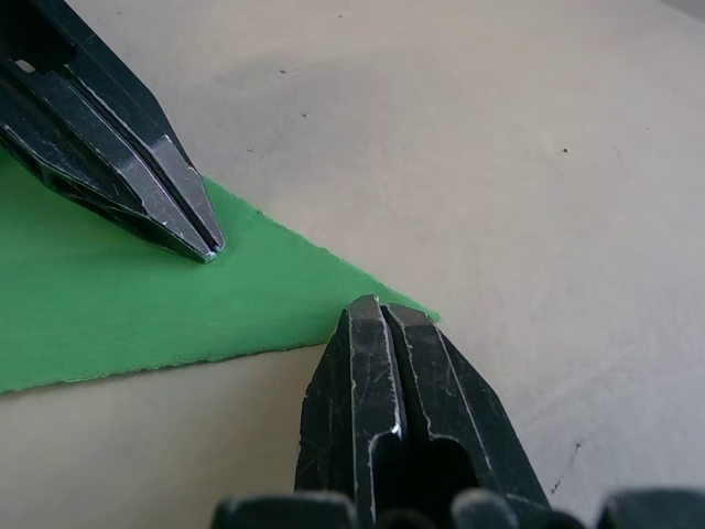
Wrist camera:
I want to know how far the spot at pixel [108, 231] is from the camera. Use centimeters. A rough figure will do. 11cm or so.
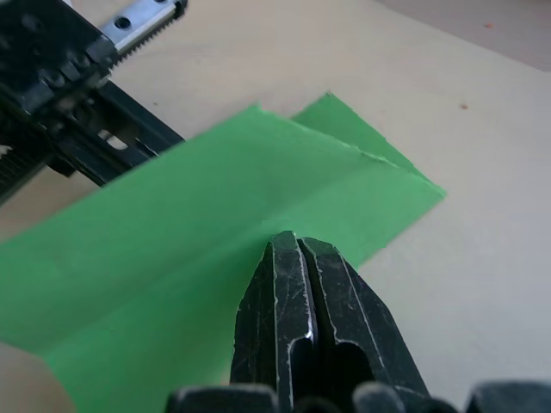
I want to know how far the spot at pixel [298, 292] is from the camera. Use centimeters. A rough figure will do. 7cm or so.
